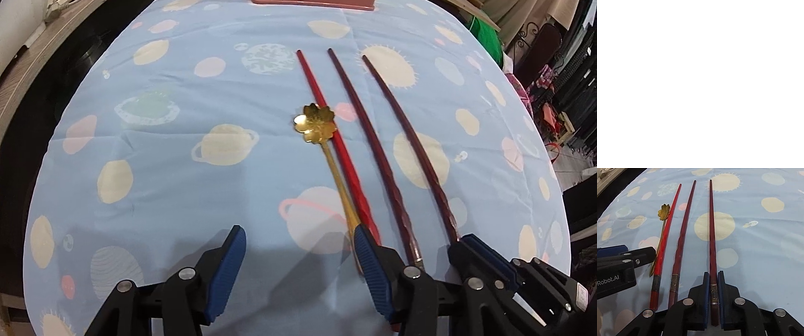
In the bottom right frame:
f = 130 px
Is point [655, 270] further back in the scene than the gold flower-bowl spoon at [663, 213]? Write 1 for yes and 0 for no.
0

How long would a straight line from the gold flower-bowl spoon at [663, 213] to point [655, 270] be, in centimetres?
9.5 cm

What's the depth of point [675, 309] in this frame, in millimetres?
70 mm

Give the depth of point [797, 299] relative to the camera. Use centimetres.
9.1 cm

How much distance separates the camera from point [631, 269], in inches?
3.6 in

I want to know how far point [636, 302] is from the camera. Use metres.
0.134 m

